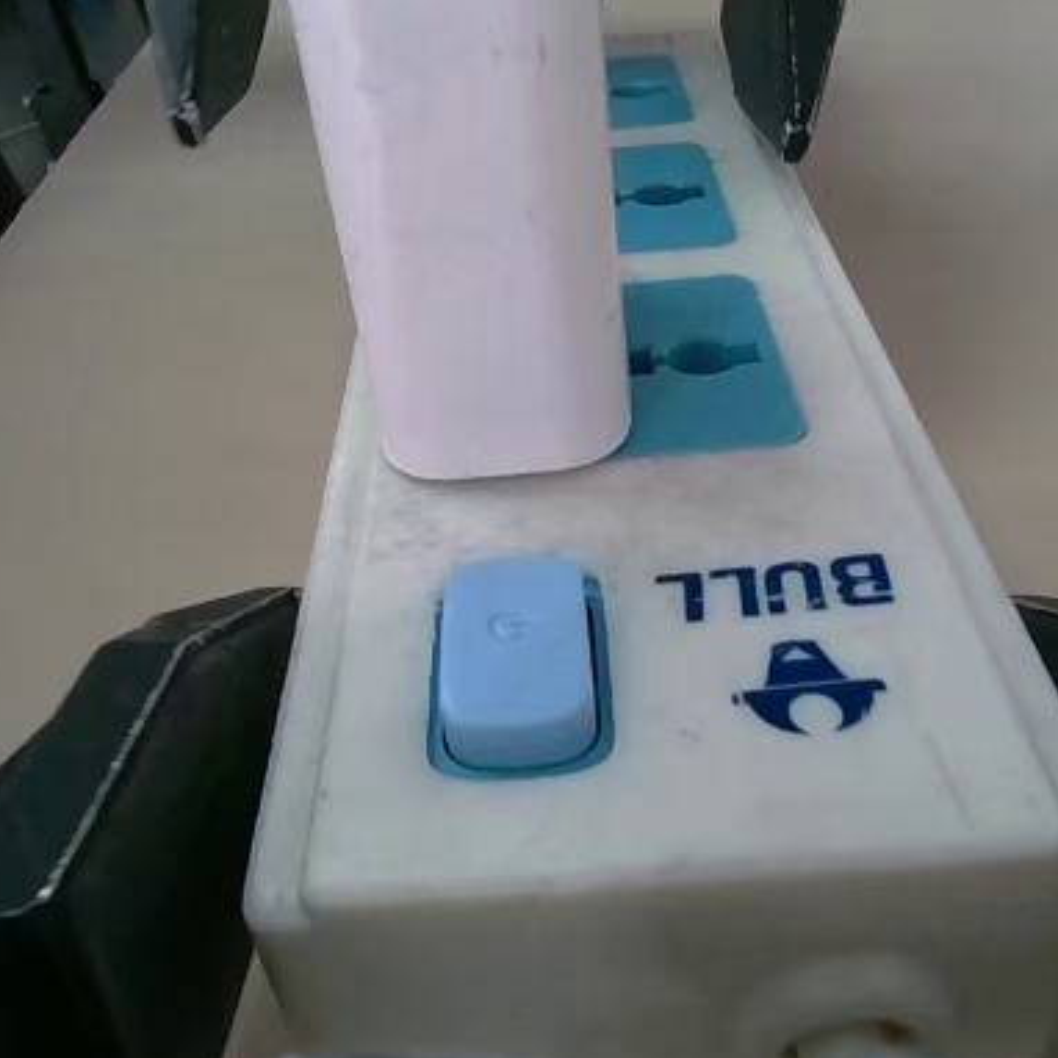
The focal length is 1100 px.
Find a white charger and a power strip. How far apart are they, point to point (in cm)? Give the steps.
White charger: pixel (452, 159), depth ≈ 8.0 cm
Power strip: pixel (657, 688), depth ≈ 7.7 cm
Offset in the image plane ≈ 4.1 cm
Depth offset = 8.0 - 7.7 = 0.3 cm
Straight-line distance = sqrt(offset in the image plane^2 + depth offset^2) = sqrt(4.1^2 + 0.3^2) = 4.1 cm
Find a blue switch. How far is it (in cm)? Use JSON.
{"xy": [516, 660], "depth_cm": 7.6}
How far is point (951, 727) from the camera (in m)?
0.07
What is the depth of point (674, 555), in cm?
8.7
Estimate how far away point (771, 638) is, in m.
0.08
